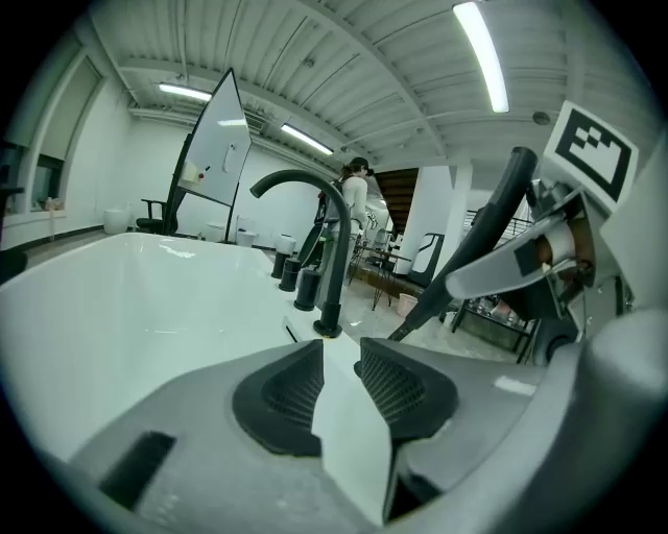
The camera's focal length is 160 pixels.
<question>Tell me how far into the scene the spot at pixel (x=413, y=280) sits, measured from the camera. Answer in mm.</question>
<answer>2907 millimetres</answer>
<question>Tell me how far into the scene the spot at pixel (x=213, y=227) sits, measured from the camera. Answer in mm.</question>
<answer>2450 millimetres</answer>
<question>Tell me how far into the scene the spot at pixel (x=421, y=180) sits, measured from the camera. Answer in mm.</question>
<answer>2648 millimetres</answer>
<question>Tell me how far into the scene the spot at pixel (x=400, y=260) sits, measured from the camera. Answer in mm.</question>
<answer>2967 millimetres</answer>
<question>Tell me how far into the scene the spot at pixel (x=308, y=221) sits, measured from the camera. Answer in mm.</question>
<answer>4349 millimetres</answer>
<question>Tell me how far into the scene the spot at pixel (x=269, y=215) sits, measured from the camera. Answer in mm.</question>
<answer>3690 millimetres</answer>
